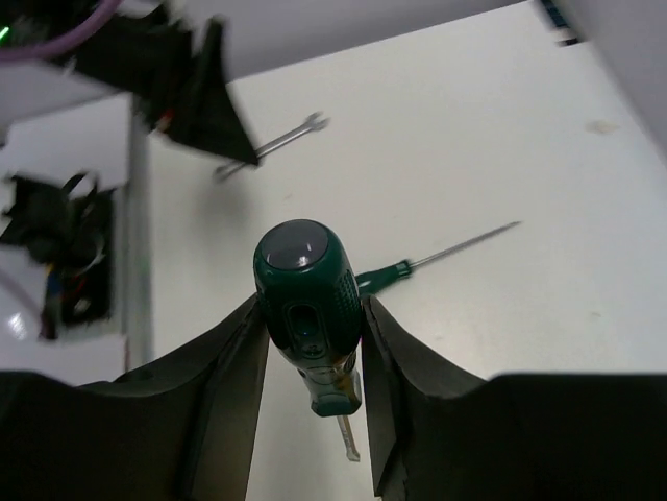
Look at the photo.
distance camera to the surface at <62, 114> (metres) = 0.70
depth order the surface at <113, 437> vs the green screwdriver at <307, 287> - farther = green screwdriver at <307, 287>
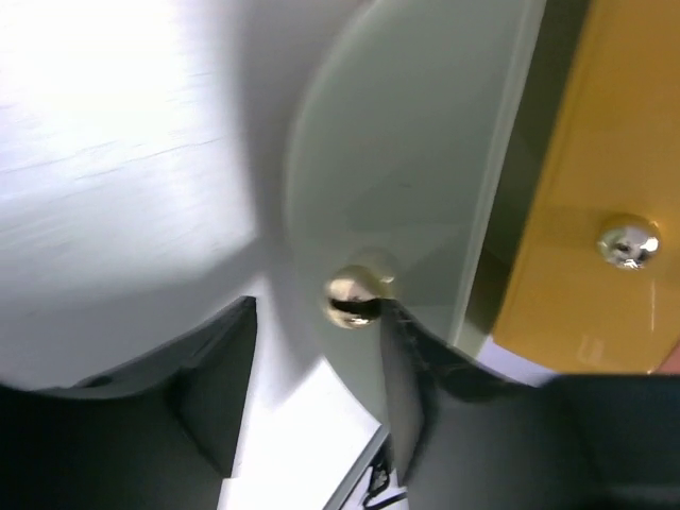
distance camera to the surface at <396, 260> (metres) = 0.14
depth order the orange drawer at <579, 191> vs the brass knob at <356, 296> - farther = orange drawer
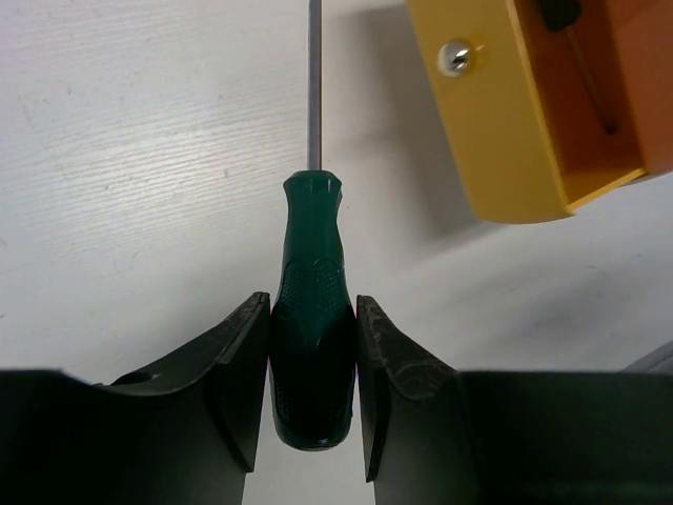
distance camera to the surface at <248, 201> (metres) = 0.35
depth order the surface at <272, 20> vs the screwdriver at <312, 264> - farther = surface at <272, 20>
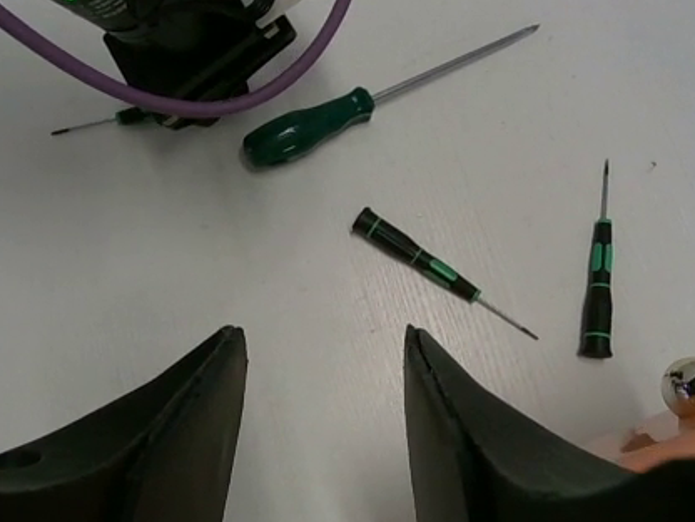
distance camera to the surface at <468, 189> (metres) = 0.47
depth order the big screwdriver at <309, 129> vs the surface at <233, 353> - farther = big screwdriver at <309, 129>
